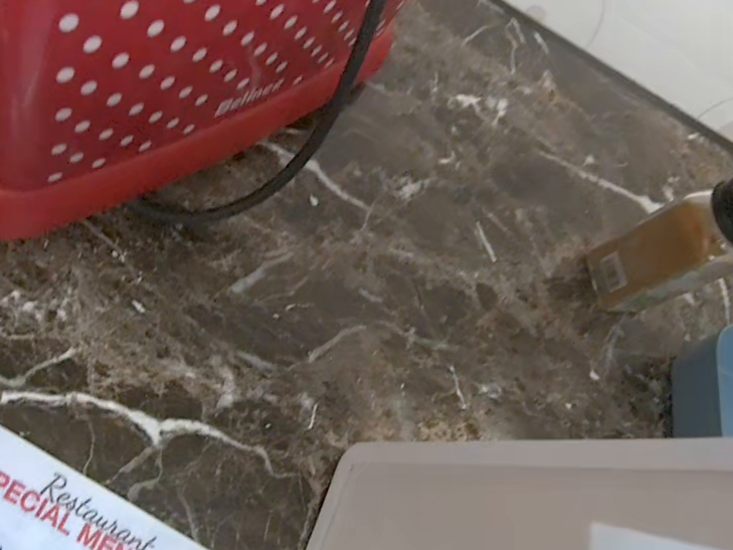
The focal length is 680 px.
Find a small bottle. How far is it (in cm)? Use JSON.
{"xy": [710, 232], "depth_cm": 37.3}
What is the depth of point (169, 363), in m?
0.33
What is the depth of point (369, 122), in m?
0.43
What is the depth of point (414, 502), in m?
0.29
